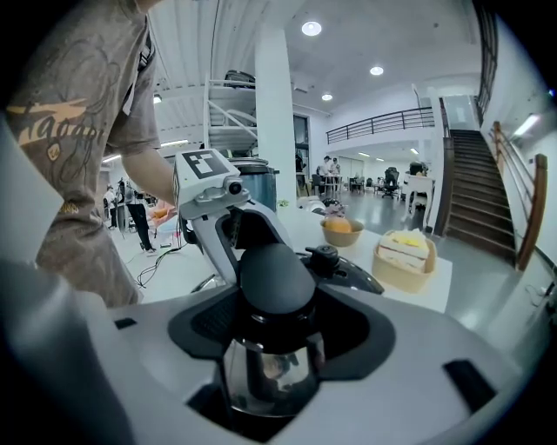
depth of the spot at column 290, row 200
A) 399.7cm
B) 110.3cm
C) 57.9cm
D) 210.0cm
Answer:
B)
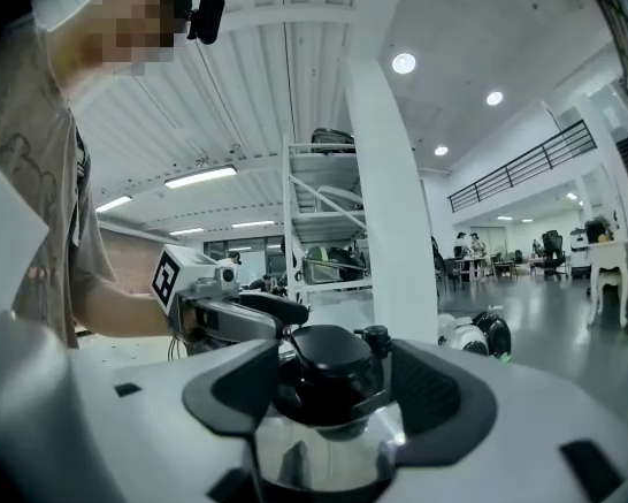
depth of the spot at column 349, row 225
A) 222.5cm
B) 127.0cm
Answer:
B)
